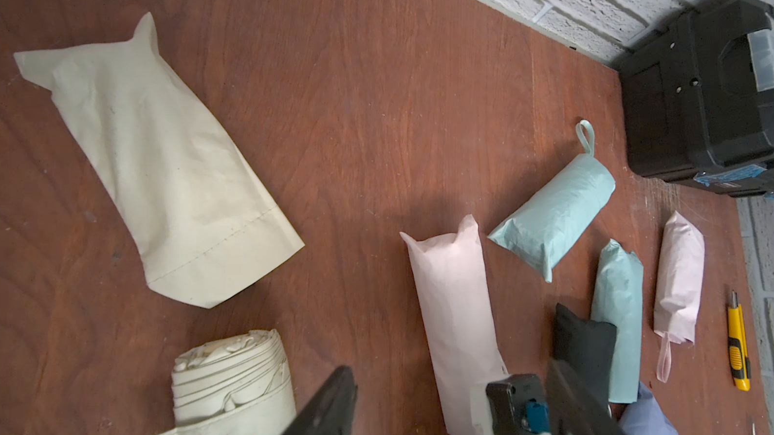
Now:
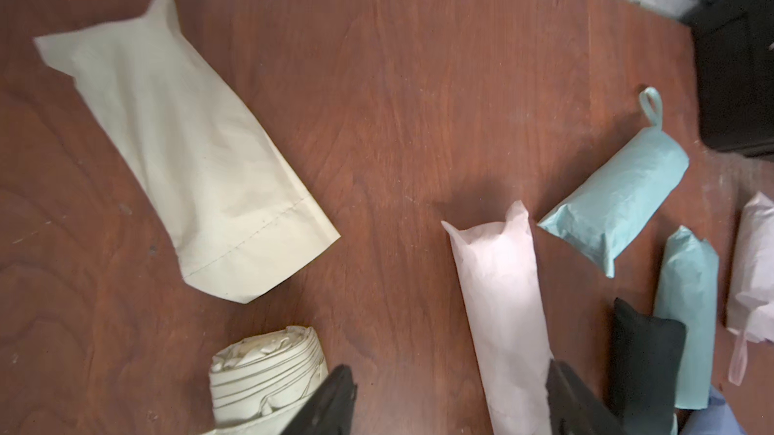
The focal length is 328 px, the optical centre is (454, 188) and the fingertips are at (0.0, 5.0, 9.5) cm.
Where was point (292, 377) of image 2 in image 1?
[256, 374]
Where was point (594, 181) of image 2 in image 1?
[536, 199]
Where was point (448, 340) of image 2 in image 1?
[405, 344]
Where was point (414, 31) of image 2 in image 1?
[378, 62]
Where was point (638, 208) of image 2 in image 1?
[572, 222]
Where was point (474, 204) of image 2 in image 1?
[430, 218]
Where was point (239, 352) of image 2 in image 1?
[203, 352]
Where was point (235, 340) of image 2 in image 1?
[197, 344]
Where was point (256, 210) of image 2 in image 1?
[225, 219]
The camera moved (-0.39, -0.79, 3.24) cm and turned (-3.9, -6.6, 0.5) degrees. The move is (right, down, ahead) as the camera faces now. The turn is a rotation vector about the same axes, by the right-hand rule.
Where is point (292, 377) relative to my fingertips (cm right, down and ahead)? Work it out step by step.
Same point in image 1: (256, 374)
Lens distortion: small
Without the rotation = (256, 374) rotated by (3.9, 6.6, -0.5) degrees = (311, 337)
Shift in y = 337 - 377 = -40 px
Pixels from centre = 337 - 188 = 149 px
Depth = (focal length * move down - pixels from centre * move ahead) / shift = (328 * (-0.79) - 149 * 3.24) / (-40) = (-259.12 - 482.76) / (-40) = -741.88 / (-40) = 18.5 cm
Right of the camera ≈ -9.1 cm
Down from the camera ≈ 9.9 cm
From the fingertips = (right, down, depth) - fingertips = (-9.1, 9.9, 18.5) - (0.0, 5.0, 9.5) = (-9.1, 4.9, 9.0) cm
If I closed now, would that point be between the fingertips? no
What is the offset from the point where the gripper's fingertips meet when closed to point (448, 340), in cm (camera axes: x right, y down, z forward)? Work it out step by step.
Same point in image 1: (405, 344)
Lens distortion: small
Without the rotation = (405, 344) rotated by (3.9, 6.6, -0.5) degrees = (445, 316)
Shift in y = 316 - 340 = -24 px
Pixels from centre = 316 - 188 = 128 px
Depth = (focal length * move down - pixels from centre * move ahead) / shift = (328 * (-0.79) - 128 * 3.24) / (-24) = (-259.12 - 414.72) / (-24) = -673.84 / (-24) = 28.1 cm
Right of the camera ≈ -0.5 cm
Down from the camera ≈ 12.2 cm
From the fingertips = (right, down, depth) - fingertips = (-0.5, 12.2, 28.1) - (0.0, 5.0, 9.5) = (-0.5, 7.2, 18.6) cm
If I closed now, would that point be between the fingertips? no
